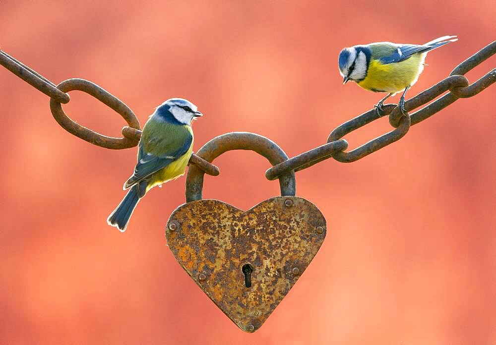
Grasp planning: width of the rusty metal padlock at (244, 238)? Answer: That'd be about 13.8 cm.
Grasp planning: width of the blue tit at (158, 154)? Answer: That'd be about 4.5 cm.
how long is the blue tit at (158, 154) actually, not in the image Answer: Maybe 12.4 cm.
